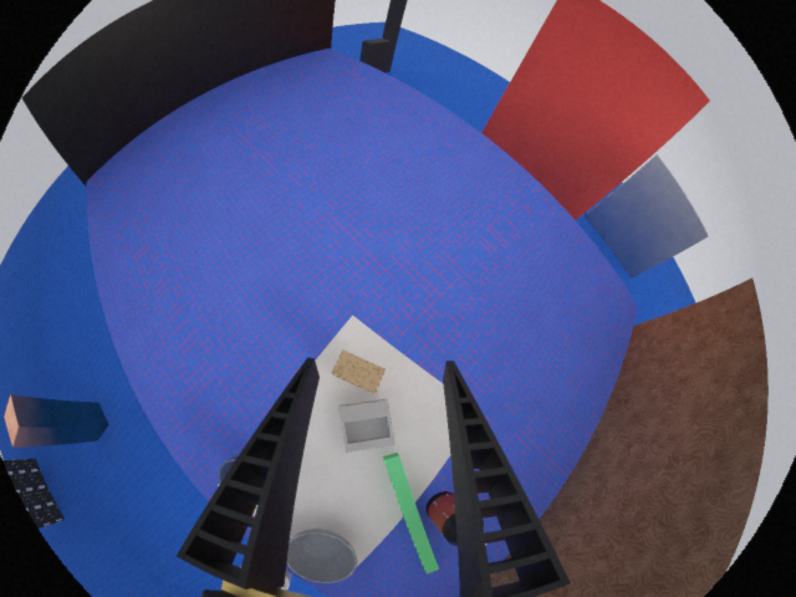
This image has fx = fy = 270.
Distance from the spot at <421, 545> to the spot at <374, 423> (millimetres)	240
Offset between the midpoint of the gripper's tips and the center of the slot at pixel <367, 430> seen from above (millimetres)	80
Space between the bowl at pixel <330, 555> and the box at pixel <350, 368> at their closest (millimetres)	237
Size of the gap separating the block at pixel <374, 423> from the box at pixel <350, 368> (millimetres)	17
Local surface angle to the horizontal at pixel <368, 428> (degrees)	0
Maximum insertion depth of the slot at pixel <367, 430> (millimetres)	15
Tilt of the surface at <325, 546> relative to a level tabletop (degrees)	0
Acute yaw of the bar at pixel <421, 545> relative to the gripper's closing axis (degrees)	73
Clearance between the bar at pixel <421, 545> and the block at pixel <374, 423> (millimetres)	19
